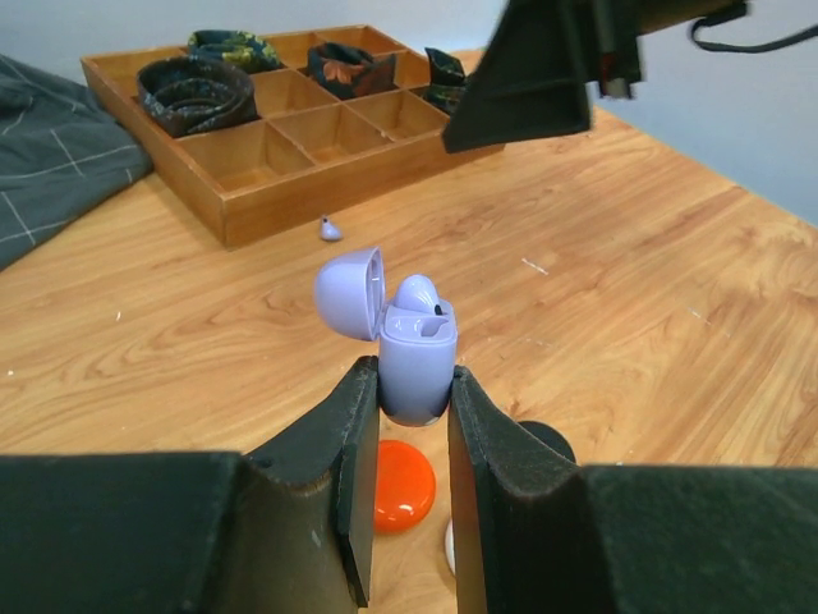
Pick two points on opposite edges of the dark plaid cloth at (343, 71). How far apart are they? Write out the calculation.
Actual size: about 8.6 cm
Endpoints: (308, 69), (394, 74)
Size in pixels = sqrt((394 - 308)^2 + (74 - 69)^2) = 86 px
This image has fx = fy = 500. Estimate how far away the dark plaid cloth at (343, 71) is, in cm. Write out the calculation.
Depth = focal length * actual size / size in pixels = 500 * 8.6 / 86 = 50.0 cm
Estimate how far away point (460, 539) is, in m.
0.096
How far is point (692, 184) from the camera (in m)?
0.603
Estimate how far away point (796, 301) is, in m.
0.470
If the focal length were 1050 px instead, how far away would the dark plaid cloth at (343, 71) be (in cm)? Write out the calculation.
Depth = focal length * actual size / size in pixels = 1050 * 8.6 / 86 = 105.0 cm
